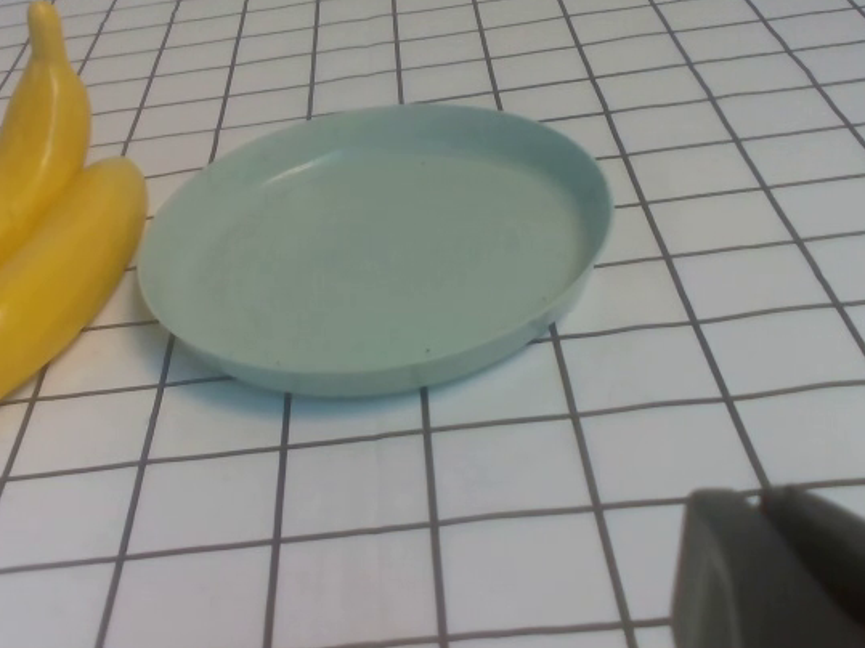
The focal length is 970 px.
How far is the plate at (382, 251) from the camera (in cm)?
37.7
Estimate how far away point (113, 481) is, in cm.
32.2
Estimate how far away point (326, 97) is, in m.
0.53
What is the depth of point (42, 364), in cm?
37.3
